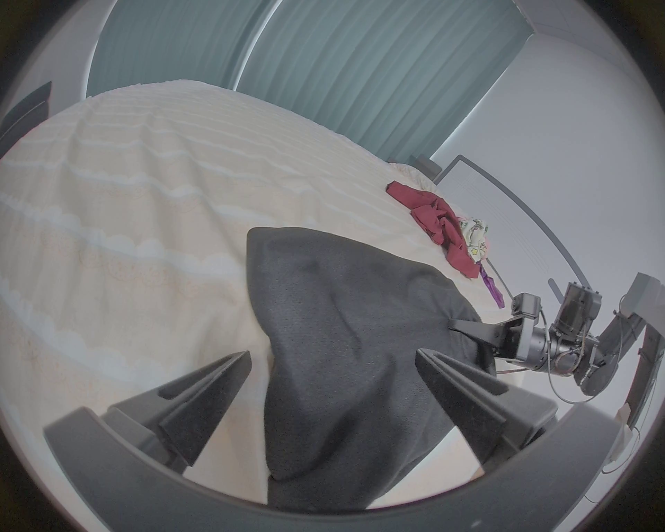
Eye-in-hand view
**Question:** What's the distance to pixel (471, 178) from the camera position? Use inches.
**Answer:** around 42.7 inches

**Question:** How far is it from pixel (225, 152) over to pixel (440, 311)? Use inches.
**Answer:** around 14.1 inches

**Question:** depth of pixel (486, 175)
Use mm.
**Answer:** around 977 millimetres

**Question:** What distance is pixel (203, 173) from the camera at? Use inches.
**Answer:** around 6.4 inches

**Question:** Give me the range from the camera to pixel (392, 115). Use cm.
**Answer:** around 117.2 centimetres

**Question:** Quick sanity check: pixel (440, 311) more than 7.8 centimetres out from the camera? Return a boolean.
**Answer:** true

